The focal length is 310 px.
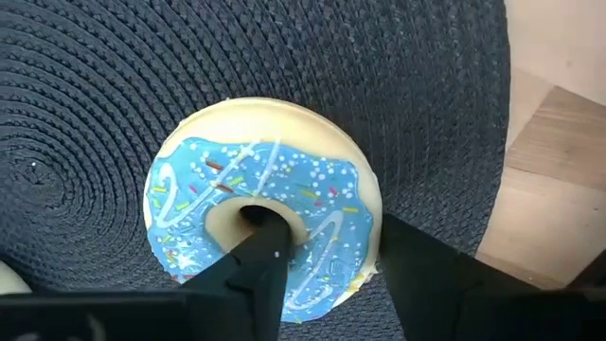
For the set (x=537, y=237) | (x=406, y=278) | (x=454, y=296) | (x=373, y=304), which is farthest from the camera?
(x=373, y=304)

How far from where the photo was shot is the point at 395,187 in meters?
0.118

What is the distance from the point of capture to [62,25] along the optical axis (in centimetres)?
10.7

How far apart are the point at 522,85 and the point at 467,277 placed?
0.075 metres

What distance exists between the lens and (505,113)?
103 millimetres

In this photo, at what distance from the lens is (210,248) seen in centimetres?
9.9

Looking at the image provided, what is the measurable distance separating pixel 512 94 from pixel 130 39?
133 millimetres

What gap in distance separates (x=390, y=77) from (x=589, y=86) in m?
0.065

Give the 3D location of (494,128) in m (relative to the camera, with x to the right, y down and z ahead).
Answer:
(0.066, -0.015, 0.105)

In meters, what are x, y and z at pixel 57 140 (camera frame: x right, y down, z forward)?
(-0.102, -0.014, 0.127)

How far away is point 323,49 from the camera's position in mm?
101

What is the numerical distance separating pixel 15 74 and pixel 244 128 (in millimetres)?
102

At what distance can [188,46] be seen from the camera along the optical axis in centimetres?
10.5

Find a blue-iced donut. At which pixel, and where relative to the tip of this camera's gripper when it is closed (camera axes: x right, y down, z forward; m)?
(312, 203), offset (-0.008, -0.010, -0.019)

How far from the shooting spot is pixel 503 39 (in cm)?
9.4

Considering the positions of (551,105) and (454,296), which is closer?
(454,296)

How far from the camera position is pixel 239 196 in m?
0.090

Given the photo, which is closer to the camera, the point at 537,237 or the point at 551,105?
the point at 551,105
